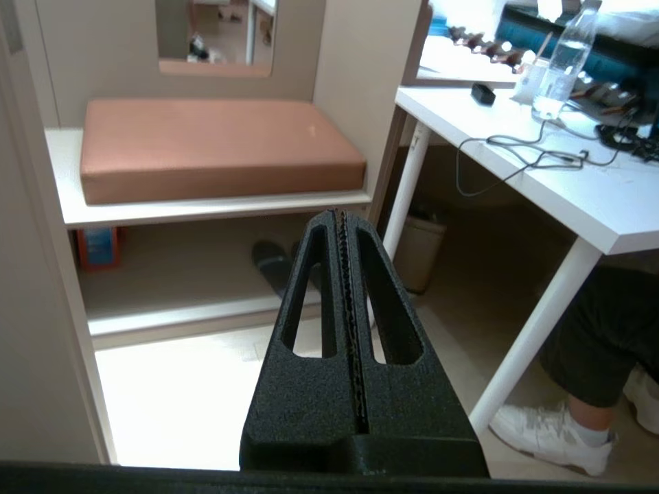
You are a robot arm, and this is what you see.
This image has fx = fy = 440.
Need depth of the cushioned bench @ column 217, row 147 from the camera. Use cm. Approximately 109.4 cm.
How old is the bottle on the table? I can't tell the bottle's age from the photo.
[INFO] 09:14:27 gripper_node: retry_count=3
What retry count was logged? The logged retry count was 3.
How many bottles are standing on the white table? There is one bottle standing on the white table.
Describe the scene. A black gripper points into a room with a brownish-orange cushion on a built-in bench, with dark slippers on the shelf below. On the right, a white table holds a clear bottle and a tangle of dark cables. Someone wearing dark shorts and white shoes is partly visible beneath the table.
